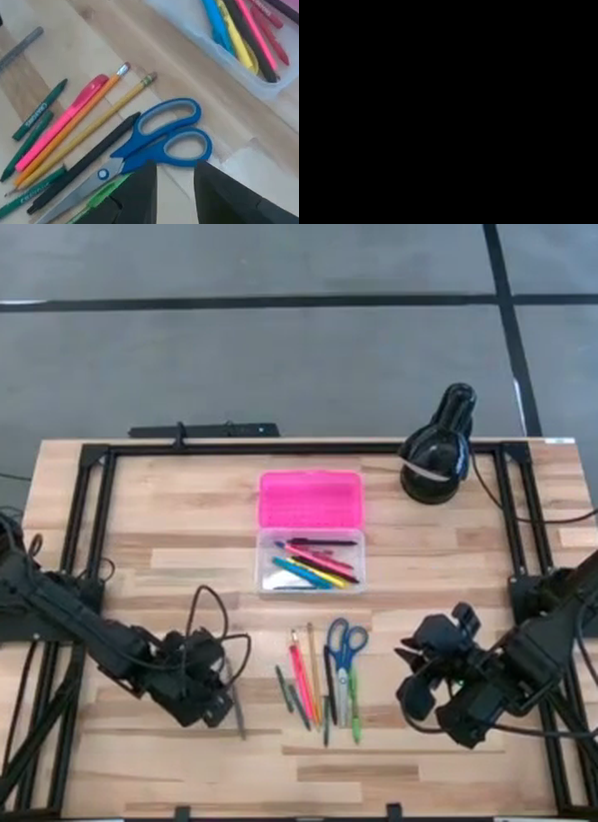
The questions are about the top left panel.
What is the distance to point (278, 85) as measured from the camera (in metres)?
0.273

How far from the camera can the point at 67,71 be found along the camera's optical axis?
0.349 metres

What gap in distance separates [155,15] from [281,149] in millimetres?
221

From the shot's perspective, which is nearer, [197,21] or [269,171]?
[269,171]

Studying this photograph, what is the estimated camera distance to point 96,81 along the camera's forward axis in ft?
1.075

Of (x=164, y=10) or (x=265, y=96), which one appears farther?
(x=164, y=10)

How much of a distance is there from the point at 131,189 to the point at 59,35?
34.2 centimetres

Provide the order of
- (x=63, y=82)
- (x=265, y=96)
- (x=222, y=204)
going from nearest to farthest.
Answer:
(x=222, y=204) → (x=265, y=96) → (x=63, y=82)

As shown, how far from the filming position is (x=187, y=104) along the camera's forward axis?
30.4 centimetres

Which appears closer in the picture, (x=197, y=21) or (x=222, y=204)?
(x=222, y=204)

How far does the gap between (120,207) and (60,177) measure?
9.27 inches

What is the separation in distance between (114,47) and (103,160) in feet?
0.475

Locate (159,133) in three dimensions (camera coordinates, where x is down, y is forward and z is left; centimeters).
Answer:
(2.2, 28.9, -1.0)

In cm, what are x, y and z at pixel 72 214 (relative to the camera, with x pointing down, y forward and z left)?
(9.6, 26.9, 7.2)

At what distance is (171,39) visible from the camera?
35.5cm

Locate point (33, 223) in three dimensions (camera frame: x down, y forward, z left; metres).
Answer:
(0.105, 0.268, 0.109)

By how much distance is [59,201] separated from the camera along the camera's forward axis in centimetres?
27.5

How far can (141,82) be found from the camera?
0.325 m

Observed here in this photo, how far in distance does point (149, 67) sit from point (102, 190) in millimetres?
148

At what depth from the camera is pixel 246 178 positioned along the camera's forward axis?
269 mm

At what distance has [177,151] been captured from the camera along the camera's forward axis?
0.287 meters

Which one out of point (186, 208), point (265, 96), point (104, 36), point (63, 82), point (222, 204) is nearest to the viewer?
point (222, 204)
